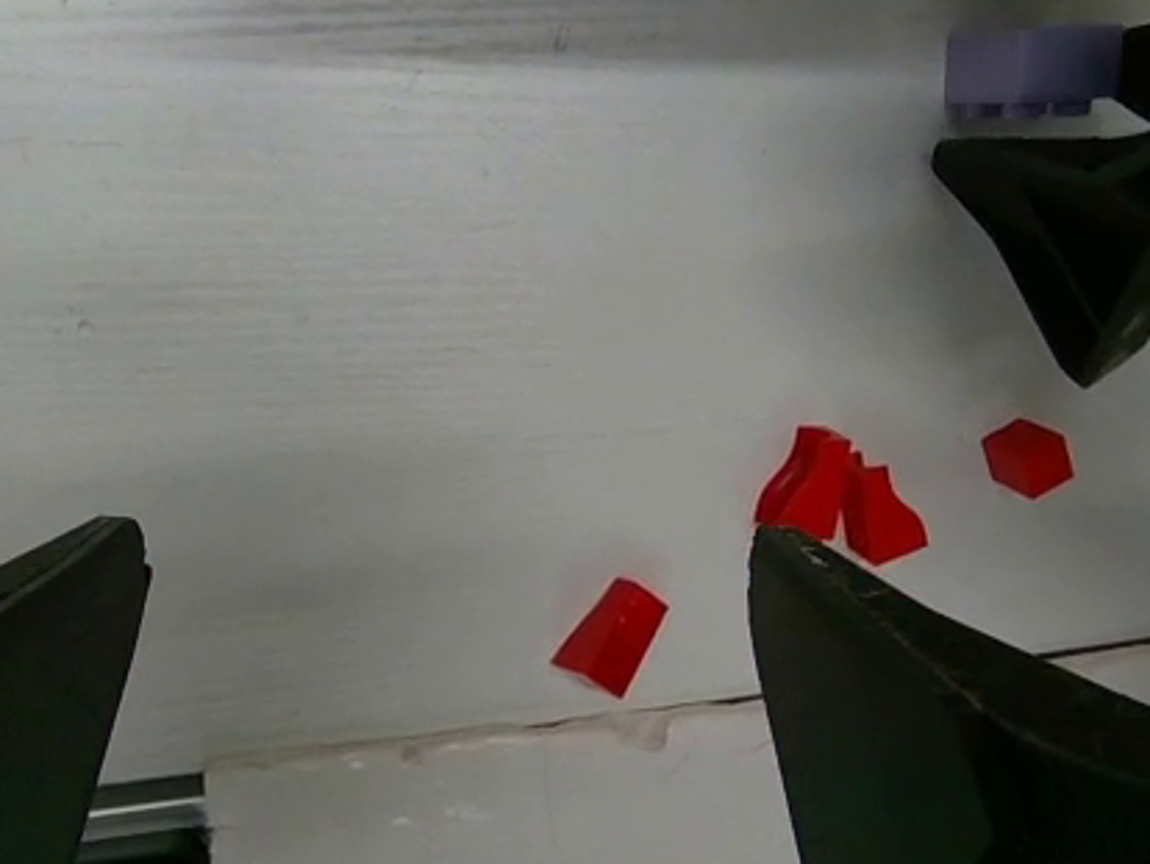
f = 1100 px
Input: Let me know whether the red lego near (1029, 454) exceeds 5 centimeters in width.
Output: No.
Input: What is the distance between the red lego near (1029, 454) and the lilac purple lego near (1051, 68), measured point to point? [centimetres] Number only.
Output: 11.4
Input: I'd like to know the width of the lilac purple lego near (1051, 68). [centimetres] Number only.
Output: 2.3
Input: What's the end-to-end length of the lilac purple lego near (1051, 68)? [centimetres] Number only.
Output: 4.5
Input: How far is the lilac purple lego near (1051, 68) from me, looking through this camera? [centimetres] Number only.
Output: 29.6
Input: Depth reading at the red lego near (1029, 454)? [centimetres] Number only.
Output: 33.4
